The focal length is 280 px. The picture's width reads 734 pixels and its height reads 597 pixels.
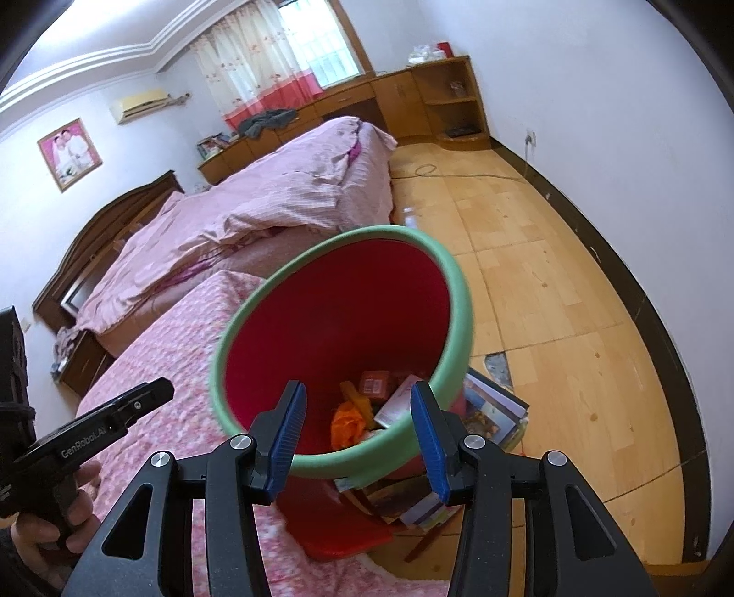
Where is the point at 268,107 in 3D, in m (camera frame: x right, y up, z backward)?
(-1.078, 2.415, -2.548)

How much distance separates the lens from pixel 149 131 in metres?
2.026

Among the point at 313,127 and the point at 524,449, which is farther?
the point at 313,127

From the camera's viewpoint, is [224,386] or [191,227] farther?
[191,227]

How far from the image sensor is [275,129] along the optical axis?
2499 mm

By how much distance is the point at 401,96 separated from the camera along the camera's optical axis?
2.069 meters

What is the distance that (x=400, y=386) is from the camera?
405mm

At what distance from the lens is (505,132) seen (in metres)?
1.389

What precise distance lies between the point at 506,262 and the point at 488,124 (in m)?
1.465

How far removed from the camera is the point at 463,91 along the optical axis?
165.4cm

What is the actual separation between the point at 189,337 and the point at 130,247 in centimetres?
213.7

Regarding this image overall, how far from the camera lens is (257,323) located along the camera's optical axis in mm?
310

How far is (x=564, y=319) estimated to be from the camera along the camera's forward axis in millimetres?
732

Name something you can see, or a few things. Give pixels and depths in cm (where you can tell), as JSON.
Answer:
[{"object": "thin cable", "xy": [459, 174]}, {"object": "wooden floor", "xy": [564, 294], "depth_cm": 78.8}]

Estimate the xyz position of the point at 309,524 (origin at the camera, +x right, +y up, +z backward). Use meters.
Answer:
(-0.049, -0.203, -0.217)

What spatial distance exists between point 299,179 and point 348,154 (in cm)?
43.6

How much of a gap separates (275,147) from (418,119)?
1.552 m
